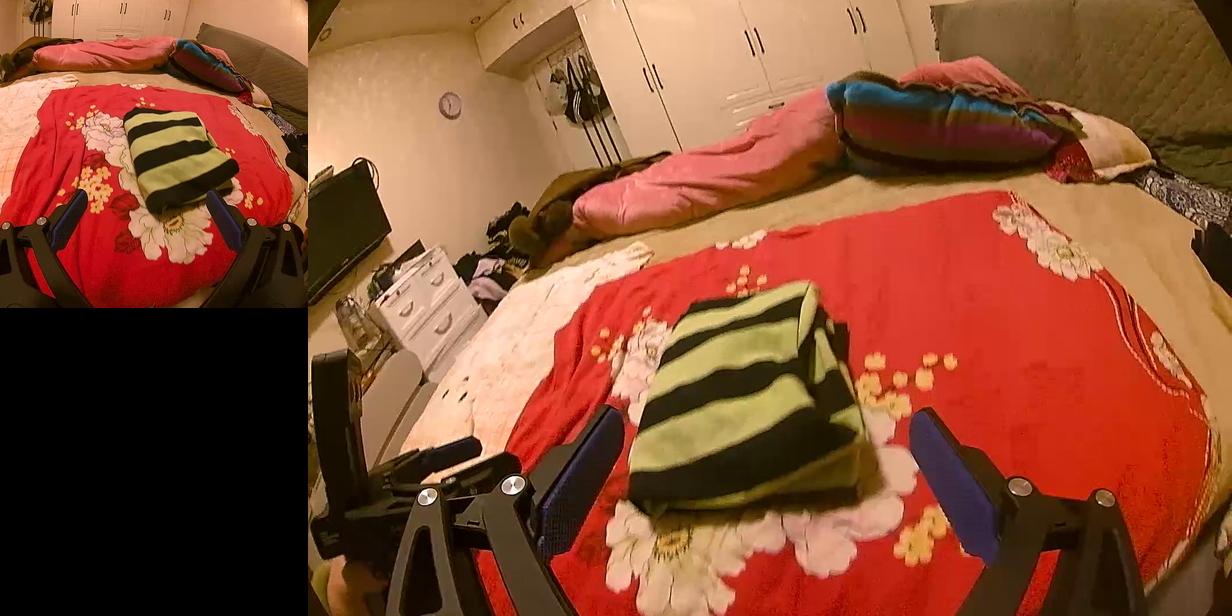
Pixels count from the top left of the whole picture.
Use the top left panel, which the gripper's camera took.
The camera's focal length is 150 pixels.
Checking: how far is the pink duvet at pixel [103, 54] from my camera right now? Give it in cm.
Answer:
64.3 centimeters
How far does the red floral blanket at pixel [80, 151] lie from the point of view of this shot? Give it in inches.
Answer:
12.0 inches
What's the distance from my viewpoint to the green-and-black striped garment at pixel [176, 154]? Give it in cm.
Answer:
27.7 centimeters
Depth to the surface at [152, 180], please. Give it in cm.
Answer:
25.1 centimeters
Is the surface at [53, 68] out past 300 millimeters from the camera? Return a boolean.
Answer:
True
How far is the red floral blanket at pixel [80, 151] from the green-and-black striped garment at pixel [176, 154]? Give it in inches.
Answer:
8.4 inches
